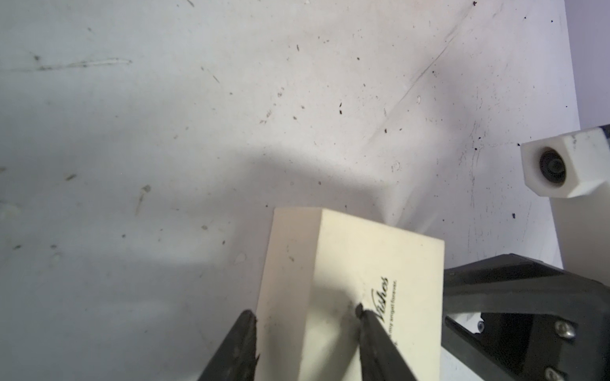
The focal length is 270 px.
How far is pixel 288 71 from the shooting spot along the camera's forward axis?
0.414 ft

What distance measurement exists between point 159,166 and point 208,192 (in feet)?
0.06

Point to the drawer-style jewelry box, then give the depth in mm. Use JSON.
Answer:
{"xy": [367, 261], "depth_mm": 102}

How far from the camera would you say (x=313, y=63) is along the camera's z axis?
0.443 feet

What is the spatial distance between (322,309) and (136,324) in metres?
0.06

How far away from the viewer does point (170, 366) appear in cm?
9.8

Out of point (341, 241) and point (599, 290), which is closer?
point (341, 241)

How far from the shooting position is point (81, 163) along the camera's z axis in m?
0.08

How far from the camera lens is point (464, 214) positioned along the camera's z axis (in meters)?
0.22

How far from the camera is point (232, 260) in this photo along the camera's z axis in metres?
0.11

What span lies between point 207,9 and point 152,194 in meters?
0.07

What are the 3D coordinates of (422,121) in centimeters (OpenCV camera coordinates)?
(8.5, -4.7, 19.0)

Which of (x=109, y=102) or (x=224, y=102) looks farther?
(x=224, y=102)

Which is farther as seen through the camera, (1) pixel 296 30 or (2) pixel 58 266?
(1) pixel 296 30

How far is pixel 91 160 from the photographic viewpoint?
0.280 ft

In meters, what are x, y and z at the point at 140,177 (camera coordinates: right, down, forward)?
(-0.056, -0.005, 0.093)

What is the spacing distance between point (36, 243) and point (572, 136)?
226mm

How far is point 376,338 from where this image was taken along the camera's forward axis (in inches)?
3.21
